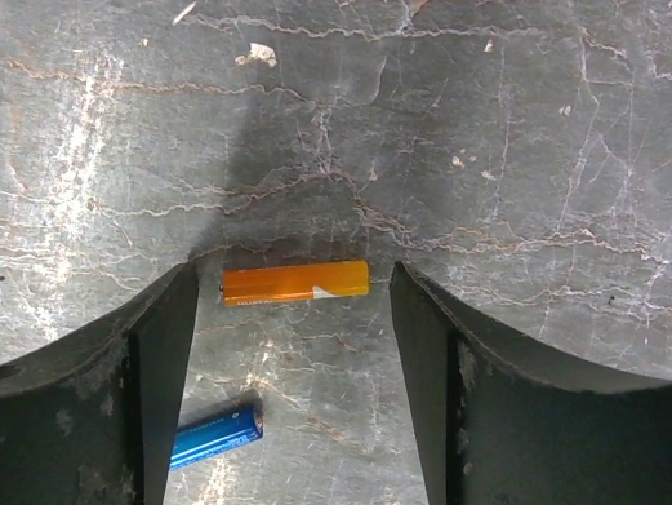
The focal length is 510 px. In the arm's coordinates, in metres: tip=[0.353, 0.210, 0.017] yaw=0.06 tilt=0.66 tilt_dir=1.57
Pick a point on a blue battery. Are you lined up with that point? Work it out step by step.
Blue battery: pixel (237, 428)
Spot straight below the gripper: (291, 274)
Gap right in the image ≈ -0.018 m
Gap up in the image ≈ -0.051 m
Image right, in the arm's axes = (cos(yaw), sin(yaw)) = (cos(0.06), sin(0.06)) = (0.998, 0.060)
Image up, in the arm's axes = (-sin(yaw), cos(yaw)) = (-0.060, 0.998)
Move = gap right * image right + gap up * image up = -0.018 * (0.998, 0.060) + (-0.051) * (-0.060, 0.998) = (-0.015, -0.052) m
Target = tip + move = (0.353, 0.210) + (-0.015, -0.052) = (0.338, 0.158) m
Length of the move = sqrt((-0.015)^2 + (-0.052)^2) = 0.054 m
Lined up (within 0.02 m)? 0.054 >= 0.02, so no
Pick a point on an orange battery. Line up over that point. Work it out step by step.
Orange battery: pixel (337, 279)
Spot straight below the gripper: (291, 274)
Gap right in the image ≈ 0.013 m
Gap up in the image ≈ -0.001 m
Image right, in the arm's axes = (cos(yaw), sin(yaw)) = (cos(0.06), sin(0.06)) = (0.998, 0.060)
Image up, in the arm's axes = (-sin(yaw), cos(yaw)) = (-0.060, 0.998)
Move = gap right * image right + gap up * image up = 0.013 * (0.998, 0.060) + (-0.001) * (-0.060, 0.998) = (0.013, 0.000) m
Target = tip + move = (0.353, 0.210) + (0.013, 0.000) = (0.366, 0.210) m
Length of the move = sqrt(0.013^2 + 0.000^2) = 0.013 m
Lined up before moving (within 0.02 m)? 0.013 < 0.02, so yes
